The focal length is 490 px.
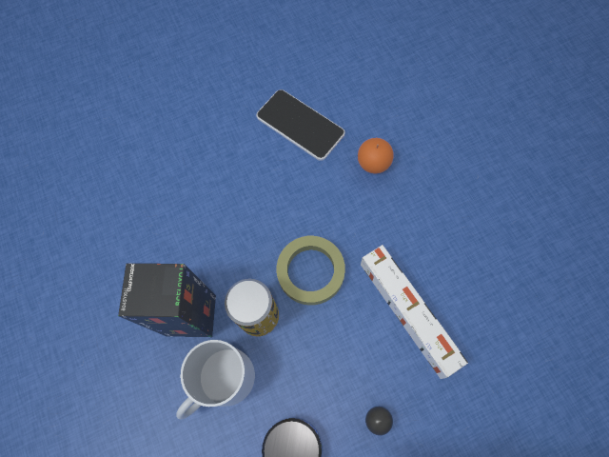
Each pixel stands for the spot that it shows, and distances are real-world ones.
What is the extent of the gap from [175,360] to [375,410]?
317 mm

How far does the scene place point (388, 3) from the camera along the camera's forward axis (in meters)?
0.996

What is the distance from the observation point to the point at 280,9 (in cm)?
100.1

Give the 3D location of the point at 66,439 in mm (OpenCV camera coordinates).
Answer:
(-360, 318, 743)

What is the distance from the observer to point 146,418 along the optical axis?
74.8 cm

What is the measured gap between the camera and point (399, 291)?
0.753 meters

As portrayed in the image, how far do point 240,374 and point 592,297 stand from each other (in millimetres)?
570

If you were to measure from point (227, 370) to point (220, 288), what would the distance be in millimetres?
133

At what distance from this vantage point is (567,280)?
2.607 ft

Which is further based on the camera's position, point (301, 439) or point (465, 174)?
point (465, 174)

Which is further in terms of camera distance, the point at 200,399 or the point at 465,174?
the point at 465,174

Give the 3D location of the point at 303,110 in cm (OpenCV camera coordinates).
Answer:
(-0.3, -21.7, 91.0)

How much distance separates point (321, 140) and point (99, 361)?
0.523m

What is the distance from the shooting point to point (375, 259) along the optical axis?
772 millimetres

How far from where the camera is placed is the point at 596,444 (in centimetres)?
71.4

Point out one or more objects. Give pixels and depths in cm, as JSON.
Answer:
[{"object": "box", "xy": [166, 300], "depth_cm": 60.8}, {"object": "phone", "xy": [301, 125], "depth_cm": 90.0}, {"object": "mug", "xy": [215, 376], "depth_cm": 76.1}, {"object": "ball", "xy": [379, 421], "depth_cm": 69.8}]

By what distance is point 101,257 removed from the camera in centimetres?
83.8
